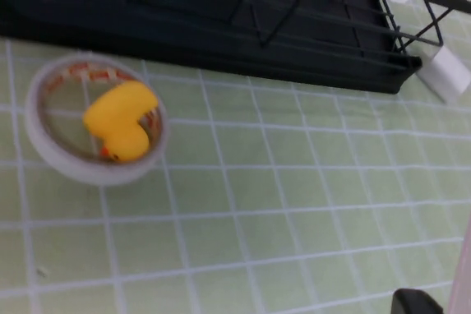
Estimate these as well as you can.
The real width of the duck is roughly 47 millimeters.
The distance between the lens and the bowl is 316 millimeters.
